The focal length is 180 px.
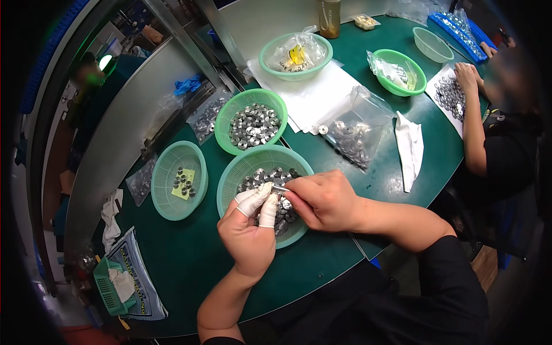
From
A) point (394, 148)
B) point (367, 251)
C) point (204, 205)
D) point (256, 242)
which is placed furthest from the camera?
point (204, 205)

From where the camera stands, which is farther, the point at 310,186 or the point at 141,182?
the point at 141,182

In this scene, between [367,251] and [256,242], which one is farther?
[367,251]

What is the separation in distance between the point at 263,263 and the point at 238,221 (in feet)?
0.22

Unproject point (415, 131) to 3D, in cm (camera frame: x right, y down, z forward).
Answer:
(32.2, -10.4, 32.1)

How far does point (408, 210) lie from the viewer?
243 millimetres

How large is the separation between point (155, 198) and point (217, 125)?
0.25 m

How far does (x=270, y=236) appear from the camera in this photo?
22.4cm

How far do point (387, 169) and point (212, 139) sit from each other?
43.0cm

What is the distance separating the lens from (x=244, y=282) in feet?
0.74

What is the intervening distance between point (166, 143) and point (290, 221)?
0.42m

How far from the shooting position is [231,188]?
0.36 metres

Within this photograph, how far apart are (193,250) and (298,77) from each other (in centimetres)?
50.9

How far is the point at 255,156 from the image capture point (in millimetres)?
351

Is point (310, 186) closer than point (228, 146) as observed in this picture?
Yes

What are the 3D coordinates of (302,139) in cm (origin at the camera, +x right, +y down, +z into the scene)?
(4.9, -7.9, 38.5)

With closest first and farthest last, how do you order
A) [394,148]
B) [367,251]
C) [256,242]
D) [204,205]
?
[256,242] < [367,251] < [394,148] < [204,205]

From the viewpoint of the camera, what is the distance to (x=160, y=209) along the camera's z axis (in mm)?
354

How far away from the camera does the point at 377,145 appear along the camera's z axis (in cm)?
34.7

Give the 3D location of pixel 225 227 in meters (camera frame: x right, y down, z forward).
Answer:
(-0.070, 0.066, 0.207)

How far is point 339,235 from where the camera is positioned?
343mm

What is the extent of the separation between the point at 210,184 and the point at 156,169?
16.5 cm

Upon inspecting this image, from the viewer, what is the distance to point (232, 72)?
1.564 ft
